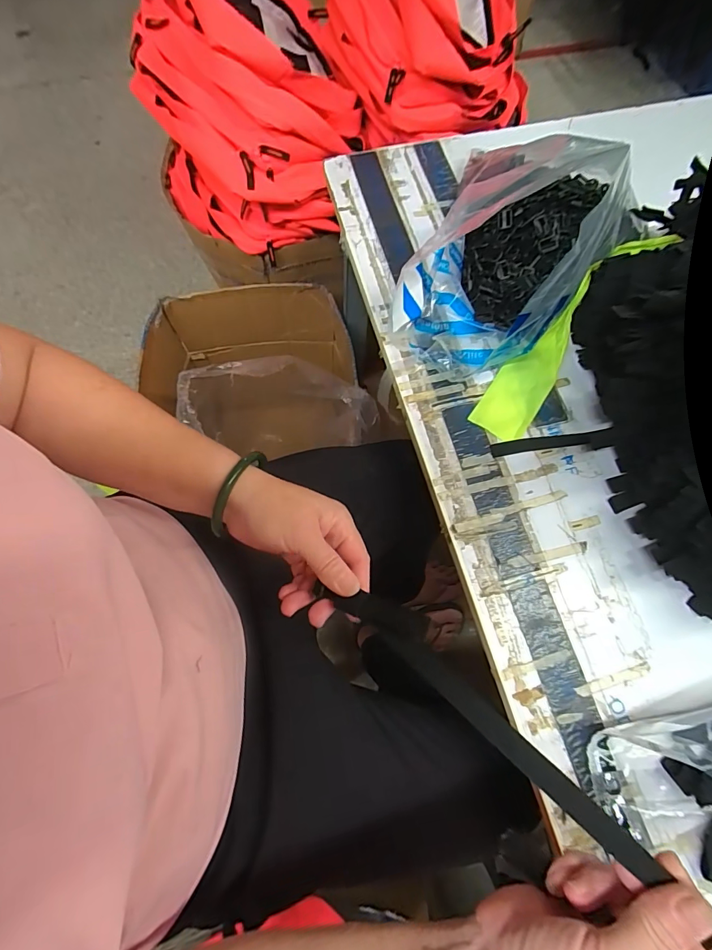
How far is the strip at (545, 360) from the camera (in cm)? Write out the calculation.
Endpoints: (662, 235), (498, 442)
True size ≈ 28.9 cm
Size in pixels = √((662 - 498)² + (442 - 235)²) = 264 px
Focal length ≈ 420 px
Distance = focal length · true size / size in pixels = 420 · 28.9 / 264 = 46.0 cm
